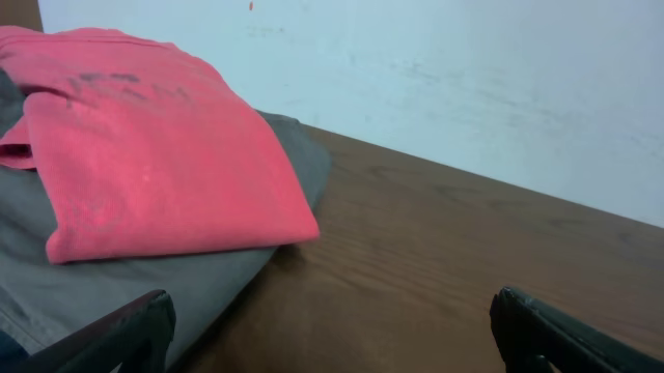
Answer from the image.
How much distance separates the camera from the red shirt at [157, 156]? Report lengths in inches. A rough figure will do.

8 in.

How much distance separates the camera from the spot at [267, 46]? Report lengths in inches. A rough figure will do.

22 in.

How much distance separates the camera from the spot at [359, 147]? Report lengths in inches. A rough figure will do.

23 in.

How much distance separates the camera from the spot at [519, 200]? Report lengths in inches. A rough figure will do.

23 in.

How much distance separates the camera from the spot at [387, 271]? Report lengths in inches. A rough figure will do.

14 in.

